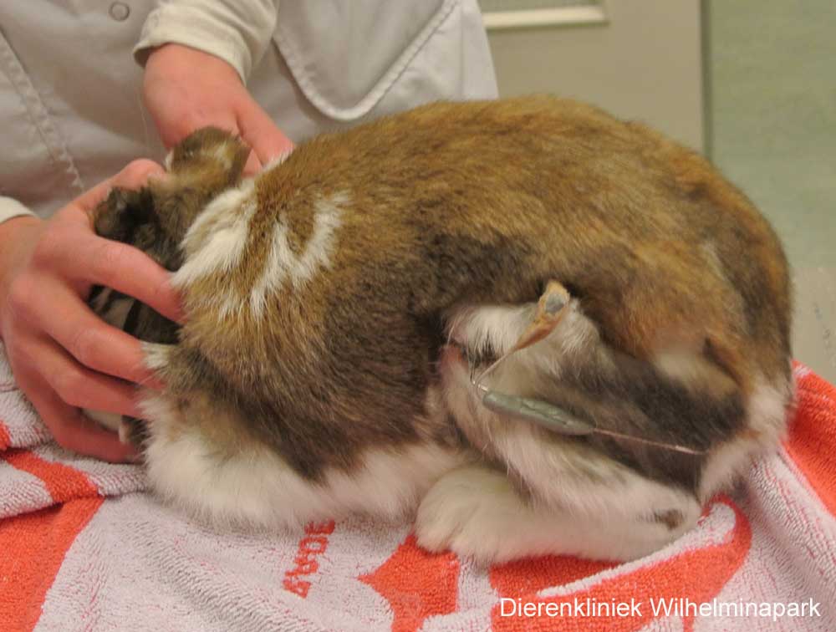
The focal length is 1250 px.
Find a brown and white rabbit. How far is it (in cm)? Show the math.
Position in the image: (448, 298)
Opposite edges: (97, 308), (789, 343)
Span in pixels = √((789 - 97)² + (343 - 308)²) = 693 px
True span ≈ 33.0 cm
Depth = focal length × true span / span in pixels = 1250 × 33.0 / 693 = 59.5 cm
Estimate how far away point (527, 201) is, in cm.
57.3
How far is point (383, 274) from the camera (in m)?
0.583
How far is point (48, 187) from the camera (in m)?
0.812
